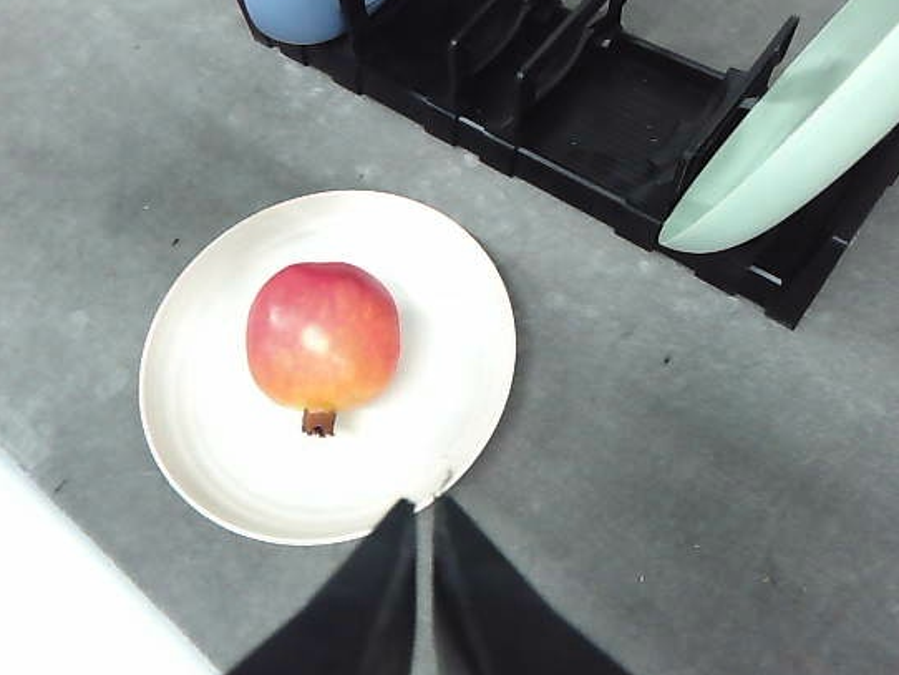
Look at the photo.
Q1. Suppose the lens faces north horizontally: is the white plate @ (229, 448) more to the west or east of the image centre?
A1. West.

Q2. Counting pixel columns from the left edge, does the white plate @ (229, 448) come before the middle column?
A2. Yes.

